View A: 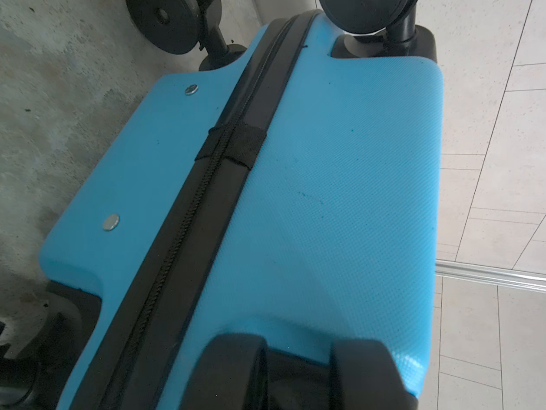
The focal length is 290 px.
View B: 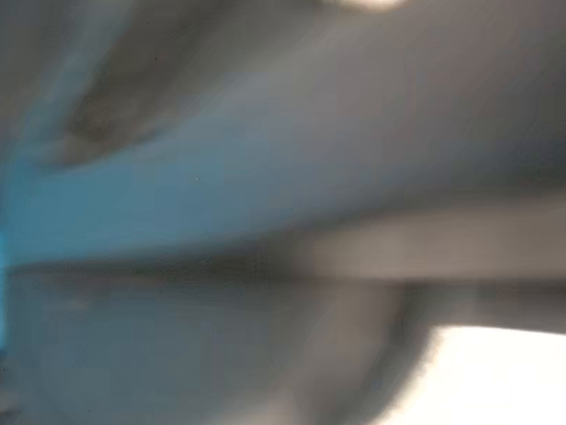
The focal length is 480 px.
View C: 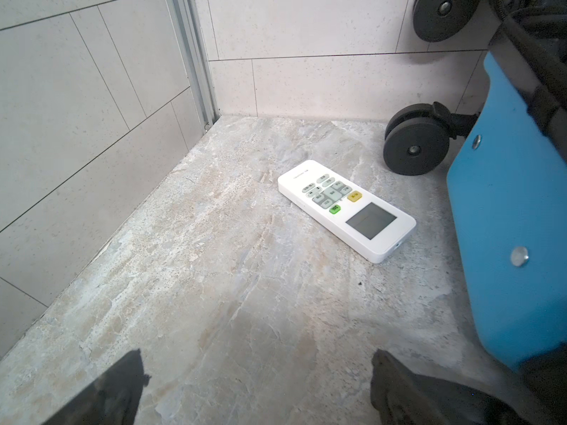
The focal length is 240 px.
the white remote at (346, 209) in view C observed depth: 23.0 cm
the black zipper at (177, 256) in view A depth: 12.8 cm
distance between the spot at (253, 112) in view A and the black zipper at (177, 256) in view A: 8.7 cm
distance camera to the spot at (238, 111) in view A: 17.2 cm
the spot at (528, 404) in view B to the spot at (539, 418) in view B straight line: 1.0 cm
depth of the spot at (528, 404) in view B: 33.1 cm
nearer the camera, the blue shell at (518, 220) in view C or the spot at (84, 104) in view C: the blue shell at (518, 220) in view C
